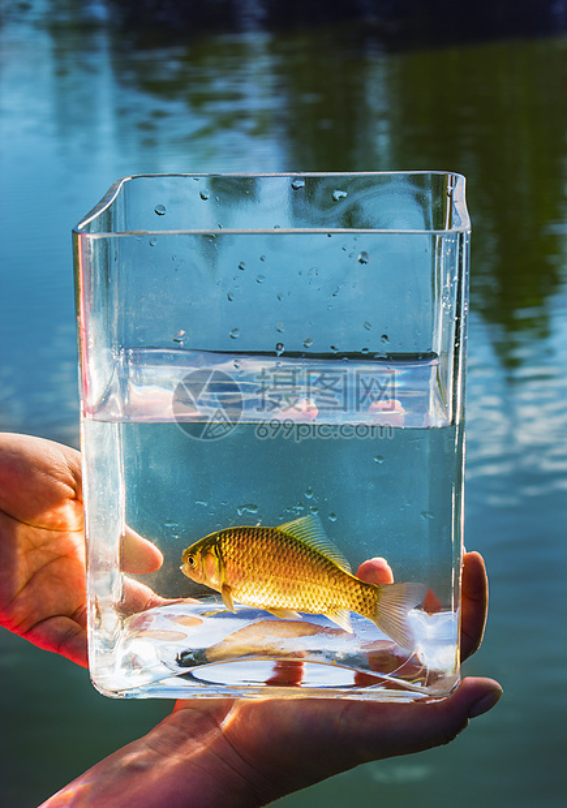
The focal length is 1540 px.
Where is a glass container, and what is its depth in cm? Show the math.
Pixel: (273, 434)
Edge pixels: (269, 692), (276, 176)
Apparent size = √((276 - 269)² + (692 - 176)²) = 516 px
Physical size ≈ 20.0 cm
Distance from the camera = focal length × physical size / apparent size = 1540 × 20.0 / 516 = 59.7 cm
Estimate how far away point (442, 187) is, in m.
0.646
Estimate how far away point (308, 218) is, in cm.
65.6
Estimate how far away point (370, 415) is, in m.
0.591
